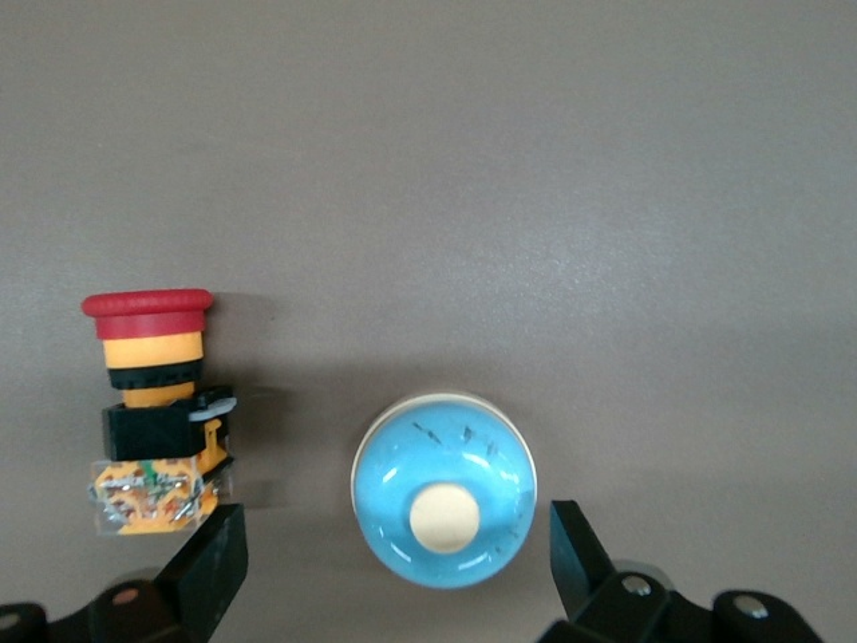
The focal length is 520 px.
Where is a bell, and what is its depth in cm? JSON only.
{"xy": [446, 490], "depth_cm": 15.1}
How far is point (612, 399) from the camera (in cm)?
18.7
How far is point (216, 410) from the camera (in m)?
0.167
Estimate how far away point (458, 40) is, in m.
0.190
